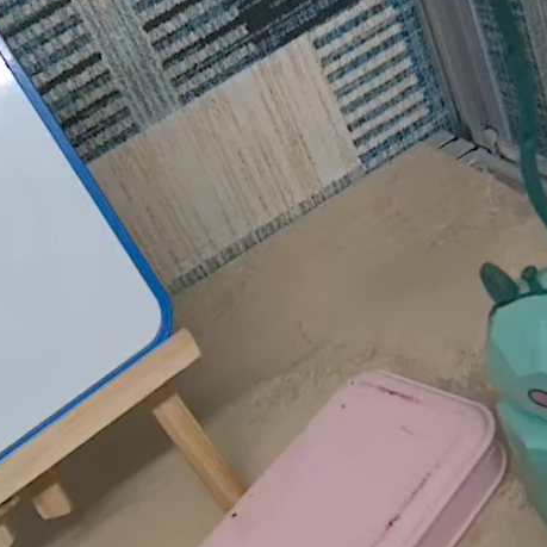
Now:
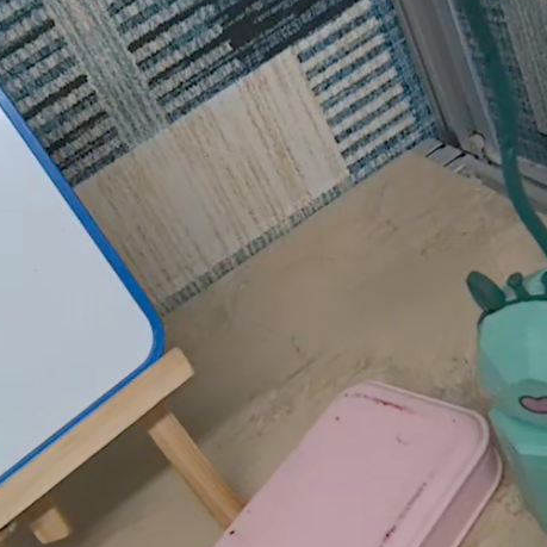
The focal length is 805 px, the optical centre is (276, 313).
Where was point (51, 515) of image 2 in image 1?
[54, 491]
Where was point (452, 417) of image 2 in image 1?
[458, 409]
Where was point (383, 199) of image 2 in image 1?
[394, 190]
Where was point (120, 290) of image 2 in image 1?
[130, 268]
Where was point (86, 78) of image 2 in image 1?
[100, 56]
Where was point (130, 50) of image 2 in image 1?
[146, 30]
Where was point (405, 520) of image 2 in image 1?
[409, 509]
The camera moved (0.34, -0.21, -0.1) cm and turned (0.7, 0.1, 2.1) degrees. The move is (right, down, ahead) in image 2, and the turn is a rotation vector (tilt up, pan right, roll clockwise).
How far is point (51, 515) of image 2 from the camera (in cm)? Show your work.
In image 1: (54, 491)
Lens distortion: small, but non-square pixels can throw off triangulation
Estimated depth ≈ 38.6 cm
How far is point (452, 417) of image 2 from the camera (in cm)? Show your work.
In image 1: (458, 409)
Lens distortion: small, but non-square pixels can throw off triangulation
Estimated depth ≈ 35.5 cm
